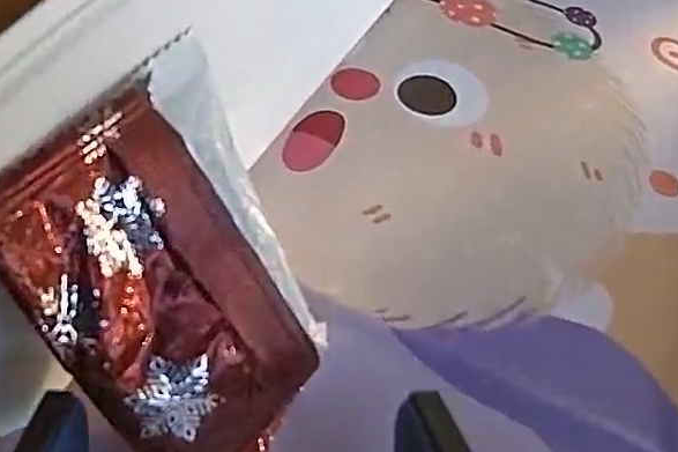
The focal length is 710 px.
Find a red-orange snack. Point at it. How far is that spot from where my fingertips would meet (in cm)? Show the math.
Where the fingertips would meet: at (245, 417), depth ≈ 12.9 cm
Red-orange snack: at (118, 247), depth ≈ 10.8 cm
Ahead = object depth − fingertip depth = 10.8 − 12.9 = -2.1 cm
Right of the fingertips ≈ -2.0 cm
Down from the fingertips ≈ -3.3 cm
Total distance = √(ahead² + right² + down²) = √((-2.1)² + (-2.0)² + (-3.3)²) = 4.4 cm
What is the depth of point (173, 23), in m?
0.114
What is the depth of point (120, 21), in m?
0.100
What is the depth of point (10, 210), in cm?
9.6
